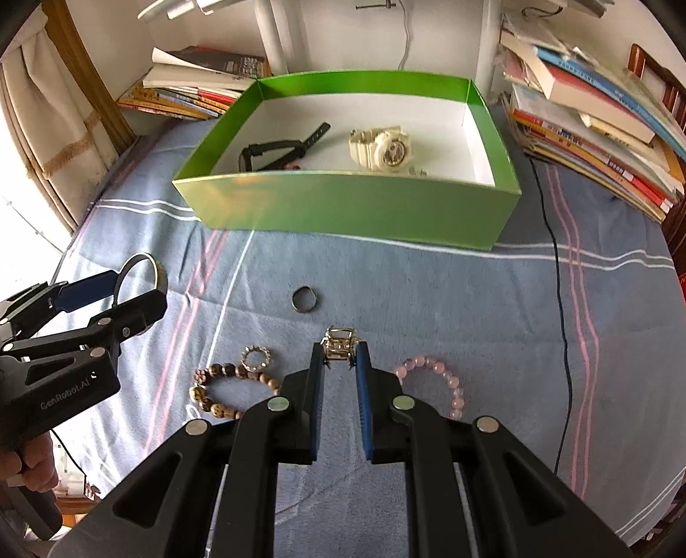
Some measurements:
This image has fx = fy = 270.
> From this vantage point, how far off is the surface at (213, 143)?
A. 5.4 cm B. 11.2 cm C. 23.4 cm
C.
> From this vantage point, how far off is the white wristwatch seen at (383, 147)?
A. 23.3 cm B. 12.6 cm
A.
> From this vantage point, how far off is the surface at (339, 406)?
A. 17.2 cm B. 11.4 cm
A.
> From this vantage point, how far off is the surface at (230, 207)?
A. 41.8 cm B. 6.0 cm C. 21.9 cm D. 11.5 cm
C.
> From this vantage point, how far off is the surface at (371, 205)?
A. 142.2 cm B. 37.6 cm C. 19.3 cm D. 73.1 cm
C.
